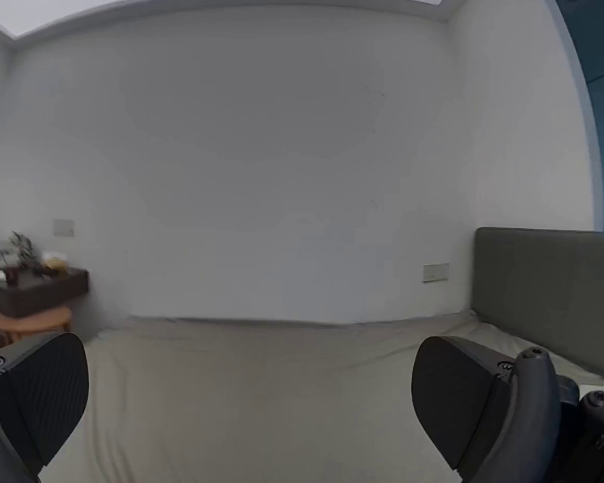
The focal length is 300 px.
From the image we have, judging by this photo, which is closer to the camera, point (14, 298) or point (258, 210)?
point (14, 298)

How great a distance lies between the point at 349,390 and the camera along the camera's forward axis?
948 mm

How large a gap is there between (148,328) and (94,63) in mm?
1654

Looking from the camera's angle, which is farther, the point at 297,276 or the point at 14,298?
the point at 297,276

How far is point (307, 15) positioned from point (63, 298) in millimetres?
2125

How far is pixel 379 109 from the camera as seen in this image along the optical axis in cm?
151.9

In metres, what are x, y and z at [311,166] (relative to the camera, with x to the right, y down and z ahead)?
(0.057, -0.387, 1.510)

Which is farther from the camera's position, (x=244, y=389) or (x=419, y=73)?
(x=419, y=73)

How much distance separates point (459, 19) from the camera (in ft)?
4.55

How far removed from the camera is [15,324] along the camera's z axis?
81.7cm

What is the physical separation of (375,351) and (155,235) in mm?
1236

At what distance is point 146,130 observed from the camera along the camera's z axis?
1.40 m

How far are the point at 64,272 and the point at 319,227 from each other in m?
1.42

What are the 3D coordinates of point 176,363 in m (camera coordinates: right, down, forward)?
(-0.470, 0.498, 1.049)

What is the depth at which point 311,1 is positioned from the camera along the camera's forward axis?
4.529ft

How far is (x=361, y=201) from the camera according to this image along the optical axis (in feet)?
5.09

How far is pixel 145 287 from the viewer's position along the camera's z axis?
58.45 inches

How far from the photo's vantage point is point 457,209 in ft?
5.28

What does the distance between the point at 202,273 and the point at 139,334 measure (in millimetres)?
461

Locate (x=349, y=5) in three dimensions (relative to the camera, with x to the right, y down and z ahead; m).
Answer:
(0.357, -1.416, 1.428)

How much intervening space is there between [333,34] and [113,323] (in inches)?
84.90
